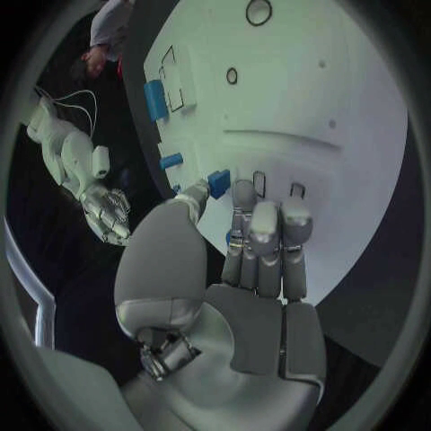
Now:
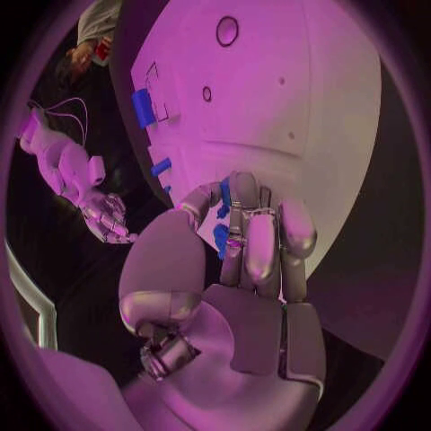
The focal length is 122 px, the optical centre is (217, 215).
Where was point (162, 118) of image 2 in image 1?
[175, 107]
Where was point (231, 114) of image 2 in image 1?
[260, 98]
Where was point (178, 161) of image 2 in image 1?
[190, 156]
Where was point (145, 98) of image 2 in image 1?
[157, 89]
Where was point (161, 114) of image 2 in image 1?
[175, 103]
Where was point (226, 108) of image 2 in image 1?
[255, 91]
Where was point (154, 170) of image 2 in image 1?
[162, 163]
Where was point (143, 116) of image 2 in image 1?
[154, 108]
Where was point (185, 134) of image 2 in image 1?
[201, 124]
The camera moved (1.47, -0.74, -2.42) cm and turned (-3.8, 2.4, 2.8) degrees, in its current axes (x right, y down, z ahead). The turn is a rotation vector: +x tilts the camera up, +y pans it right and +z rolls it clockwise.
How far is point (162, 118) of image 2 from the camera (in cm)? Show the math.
Match in image 1: (175, 107)
Lens distortion: too large to triangulate
Estimated depth ≈ 14.0 cm
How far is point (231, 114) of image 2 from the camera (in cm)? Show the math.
Match in image 1: (260, 98)
Lens distortion: too large to triangulate
Estimated depth ≈ 9.7 cm
